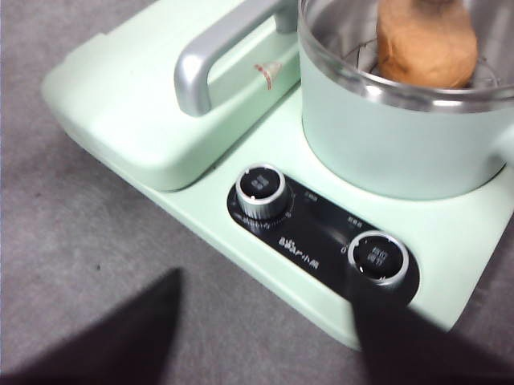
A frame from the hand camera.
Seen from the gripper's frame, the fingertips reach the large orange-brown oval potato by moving 93 millimetres right, 79 millimetres up and 121 millimetres forward.
